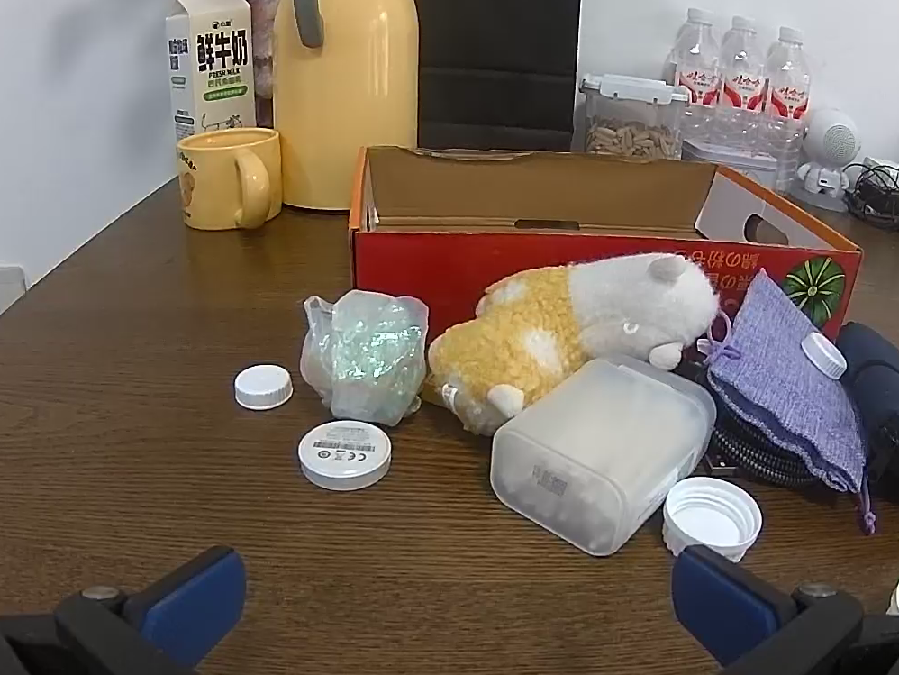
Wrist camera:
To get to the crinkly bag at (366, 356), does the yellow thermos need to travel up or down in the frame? down
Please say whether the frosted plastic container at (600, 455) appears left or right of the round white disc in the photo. right
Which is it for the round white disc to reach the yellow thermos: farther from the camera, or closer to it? farther
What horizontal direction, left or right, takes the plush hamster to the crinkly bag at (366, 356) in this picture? left
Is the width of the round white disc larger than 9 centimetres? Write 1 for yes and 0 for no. 0
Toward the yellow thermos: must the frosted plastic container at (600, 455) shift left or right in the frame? left
